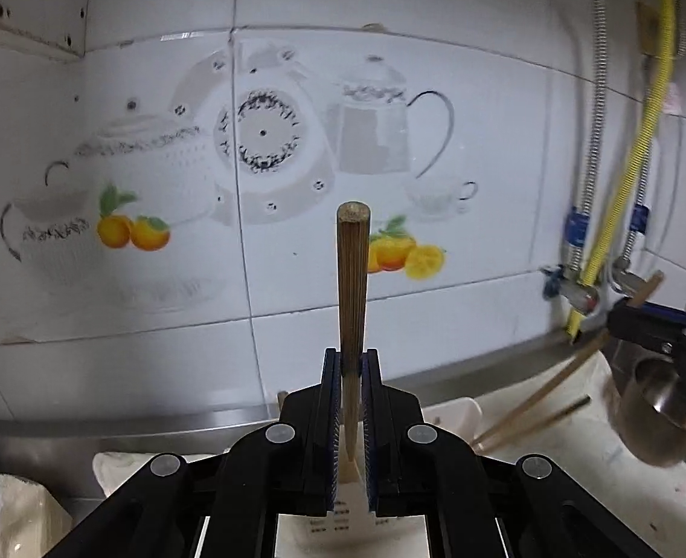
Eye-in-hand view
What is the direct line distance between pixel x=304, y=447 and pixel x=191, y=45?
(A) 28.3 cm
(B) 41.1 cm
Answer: A
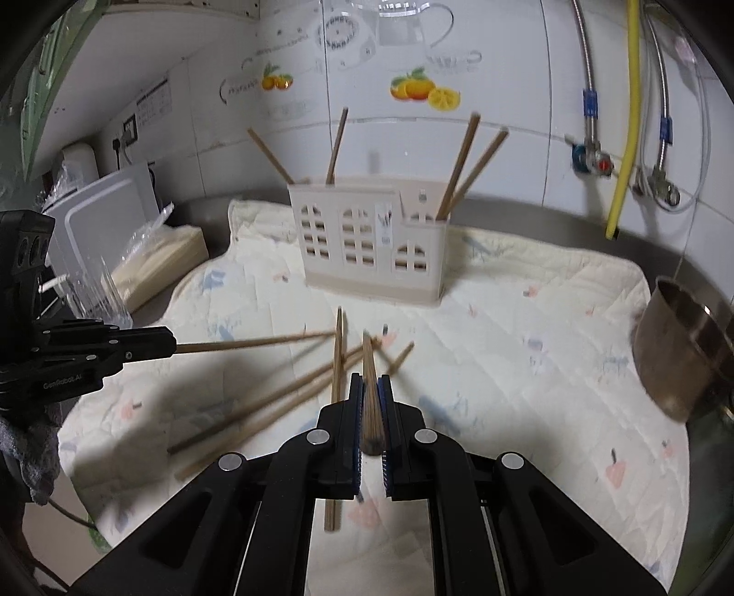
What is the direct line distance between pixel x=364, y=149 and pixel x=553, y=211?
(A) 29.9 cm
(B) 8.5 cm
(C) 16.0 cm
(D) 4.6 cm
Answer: A
